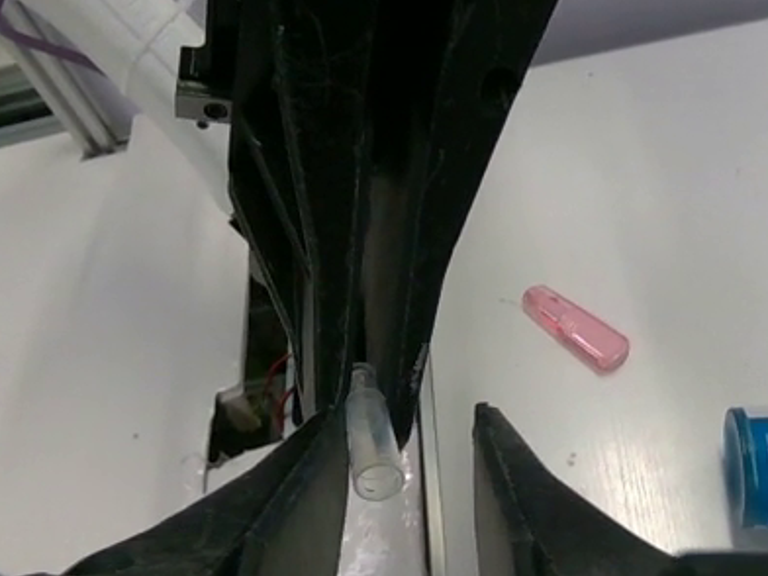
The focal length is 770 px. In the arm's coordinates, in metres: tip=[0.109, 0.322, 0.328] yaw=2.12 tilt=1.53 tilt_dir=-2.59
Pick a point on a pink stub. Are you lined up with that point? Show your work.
Pink stub: at (592, 339)
Where the gripper would land if it went straight down: (414, 436)
Gap right in the picture ≈ 0.049 m
Gap up in the picture ≈ 0.228 m
Picture right, in the arm's axes = (cos(yaw), sin(yaw)) = (cos(2.12), sin(2.12)) = (-0.522, 0.853)
Picture up, in the arm's axes = (-sin(yaw), cos(yaw)) = (-0.853, -0.522)
Move = gap right · picture right + gap up · picture up = 0.049 · (-0.522, 0.853) + 0.228 · (-0.853, -0.522) = (-0.220, -0.077) m
New position = tip + move = (0.109, 0.322) + (-0.220, -0.077) = (-0.111, 0.245) m
Distance to move = √((-0.220)² + (-0.077)²) = 0.233 m
Lined up (within 0.02 m)? 0.233 ≥ 0.02, so no
